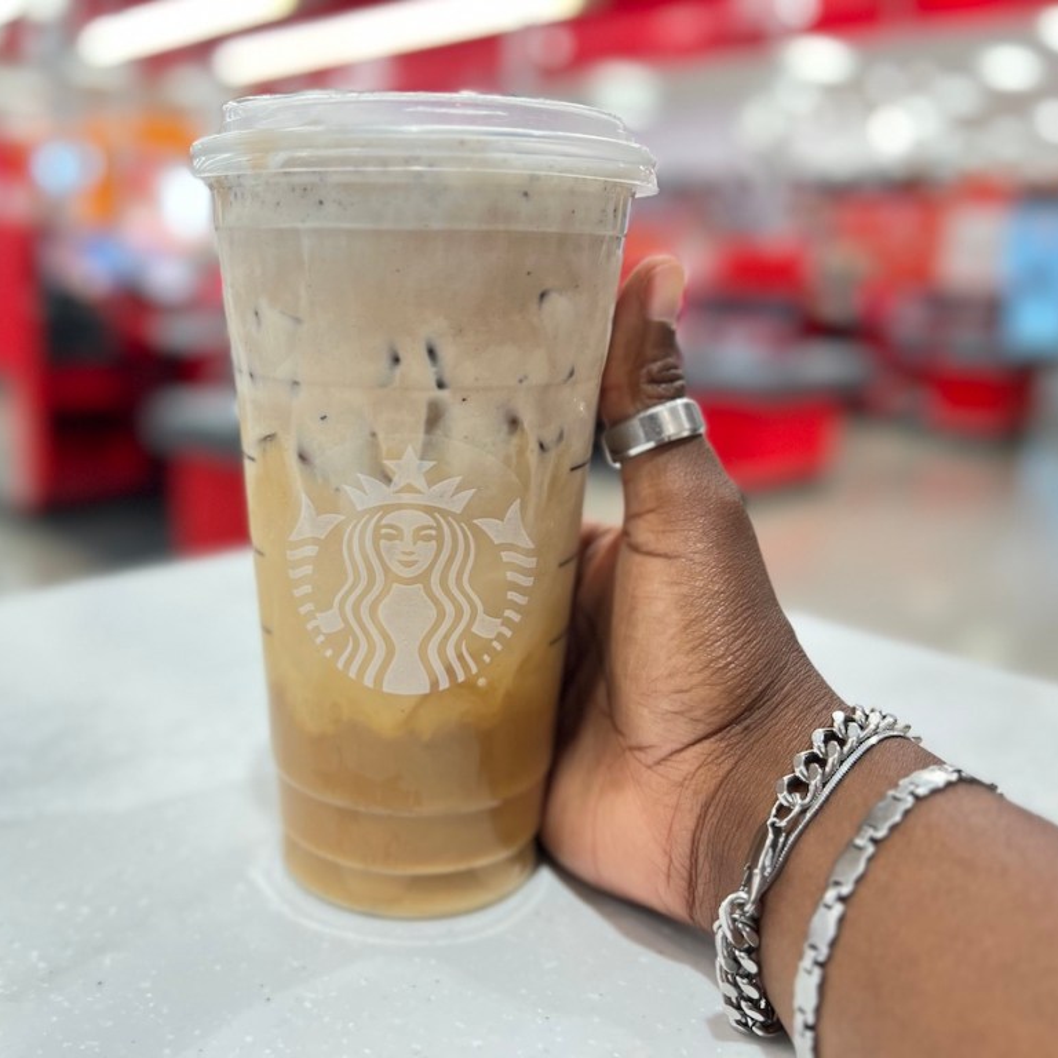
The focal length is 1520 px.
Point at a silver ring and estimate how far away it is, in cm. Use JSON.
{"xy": [652, 429], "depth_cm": 35.9}
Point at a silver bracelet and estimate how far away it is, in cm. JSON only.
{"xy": [776, 853], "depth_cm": 31.9}
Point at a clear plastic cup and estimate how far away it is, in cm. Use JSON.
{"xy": [418, 459], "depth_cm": 32.4}
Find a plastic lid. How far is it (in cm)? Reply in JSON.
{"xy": [423, 134], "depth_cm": 30.8}
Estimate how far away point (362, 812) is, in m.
0.35
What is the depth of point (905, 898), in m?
0.29
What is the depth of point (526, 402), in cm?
32.9
